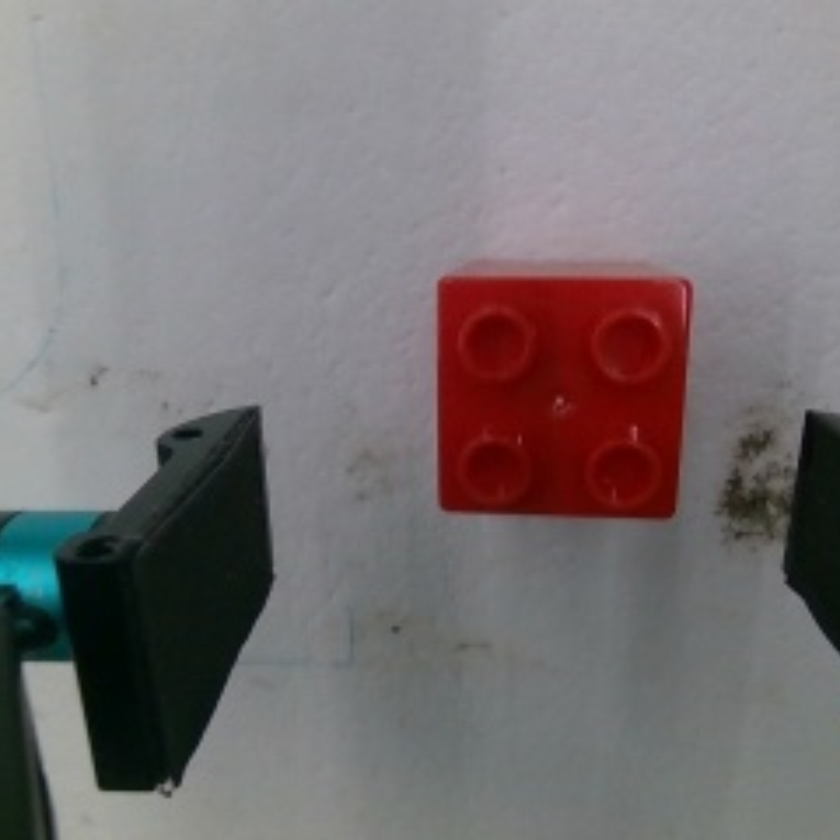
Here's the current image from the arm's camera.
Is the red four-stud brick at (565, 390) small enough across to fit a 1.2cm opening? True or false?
False.
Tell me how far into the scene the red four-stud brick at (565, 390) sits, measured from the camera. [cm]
About 9cm.
